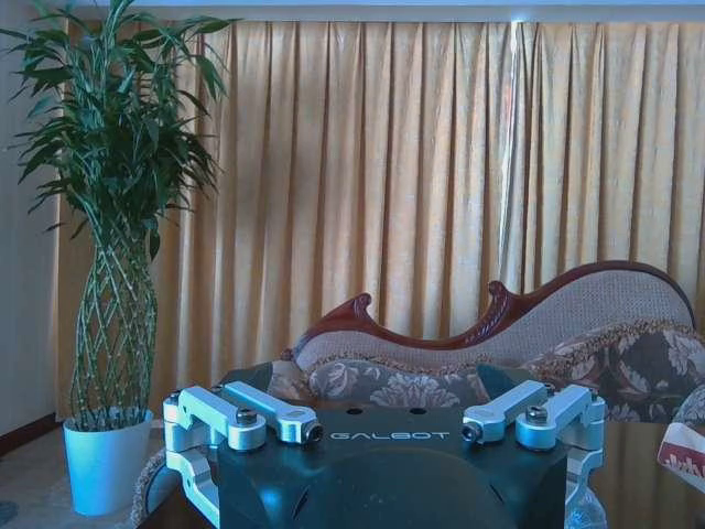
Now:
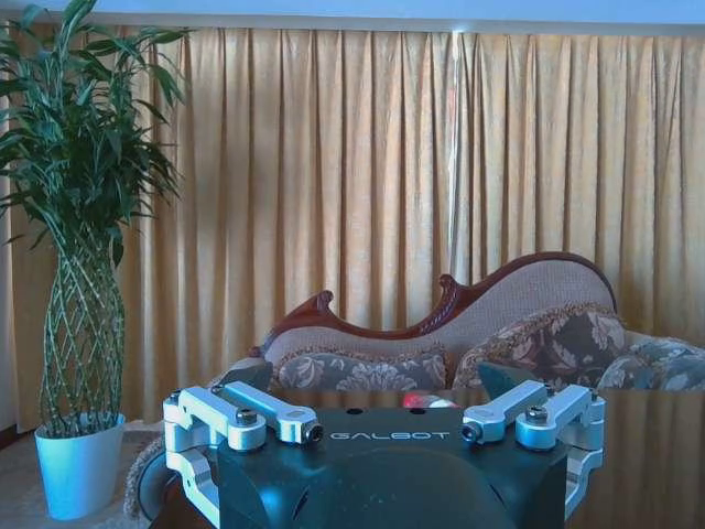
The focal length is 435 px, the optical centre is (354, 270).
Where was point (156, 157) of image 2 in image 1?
[196, 148]
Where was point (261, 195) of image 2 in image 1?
[302, 193]
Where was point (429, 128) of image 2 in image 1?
[481, 124]
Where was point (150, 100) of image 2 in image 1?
[195, 94]
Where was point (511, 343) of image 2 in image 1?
[570, 360]
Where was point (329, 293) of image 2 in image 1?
[368, 296]
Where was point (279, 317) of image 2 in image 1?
[314, 320]
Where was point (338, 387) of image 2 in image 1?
[372, 398]
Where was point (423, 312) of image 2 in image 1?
[469, 321]
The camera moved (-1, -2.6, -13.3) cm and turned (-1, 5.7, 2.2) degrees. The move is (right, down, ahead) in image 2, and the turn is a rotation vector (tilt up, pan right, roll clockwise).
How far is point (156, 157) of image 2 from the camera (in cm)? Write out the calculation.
Same point in image 1: (196, 148)
Lens distortion: small
Without the rotation = (196, 148) rotated by (1, -5.7, -2.2) degrees = (139, 142)
Disparity in x = 139 - 156 = -17 px
Pixels from centre = 139 - 354 = -215 px
Depth = (focal length * move right - pixels from centre * move ahead) / disparity = (435 * (-1) - (-215) * (-13.3)) / (-17) = (-435 - 2859.5) / (-17) = -3294.5 / (-17) = 193.8 cm
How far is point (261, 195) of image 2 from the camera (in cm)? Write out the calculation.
Same point in image 1: (302, 193)
Lens distortion: small
Without the rotation = (302, 193) rotated by (1, -5.7, -2.2) degrees = (254, 187)
Disparity in y = 187 - 195 = -8 px, too small to triangulate
Depth: about 250.3 cm
